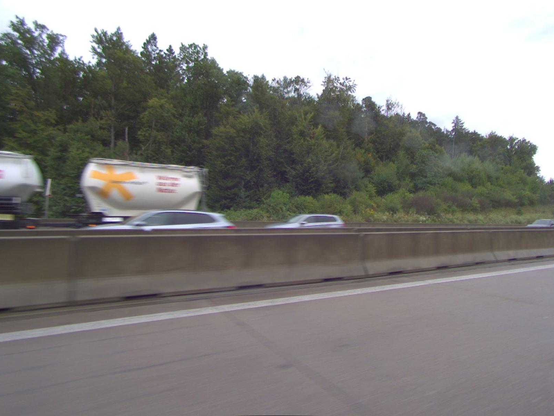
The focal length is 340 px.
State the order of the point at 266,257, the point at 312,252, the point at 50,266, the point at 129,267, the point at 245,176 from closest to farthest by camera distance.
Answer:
1. the point at 50,266
2. the point at 129,267
3. the point at 266,257
4. the point at 312,252
5. the point at 245,176

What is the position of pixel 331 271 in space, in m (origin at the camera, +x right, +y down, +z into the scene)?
(1.23, 1.36, 7.60)

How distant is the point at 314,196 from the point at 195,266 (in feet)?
150

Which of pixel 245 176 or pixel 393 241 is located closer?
pixel 393 241

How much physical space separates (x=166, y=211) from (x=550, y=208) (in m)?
84.7

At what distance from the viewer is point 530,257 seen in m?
12.0

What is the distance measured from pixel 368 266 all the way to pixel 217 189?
11.6 meters

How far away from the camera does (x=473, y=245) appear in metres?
10.9

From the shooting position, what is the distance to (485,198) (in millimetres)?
56104

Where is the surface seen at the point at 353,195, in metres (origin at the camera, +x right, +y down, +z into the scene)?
(11.02, -1.80, 48.90)

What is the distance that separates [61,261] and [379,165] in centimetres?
7015

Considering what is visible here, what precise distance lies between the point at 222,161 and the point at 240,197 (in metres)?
5.93

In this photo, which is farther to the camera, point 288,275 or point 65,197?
point 65,197

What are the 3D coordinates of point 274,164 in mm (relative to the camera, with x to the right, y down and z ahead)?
(-577, -7963, 64992)

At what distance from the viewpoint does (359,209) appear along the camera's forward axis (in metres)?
40.7

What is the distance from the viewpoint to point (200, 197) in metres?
17.9

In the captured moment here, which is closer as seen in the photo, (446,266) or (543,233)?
(446,266)

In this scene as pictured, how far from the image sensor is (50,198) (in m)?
14.6

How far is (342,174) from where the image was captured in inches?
2273

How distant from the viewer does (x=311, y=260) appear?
7551 mm

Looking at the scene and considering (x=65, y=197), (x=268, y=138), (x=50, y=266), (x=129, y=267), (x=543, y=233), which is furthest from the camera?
(x=268, y=138)

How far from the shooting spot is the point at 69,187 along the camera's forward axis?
15.0 meters

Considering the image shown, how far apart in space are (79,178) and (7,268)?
11.9 meters
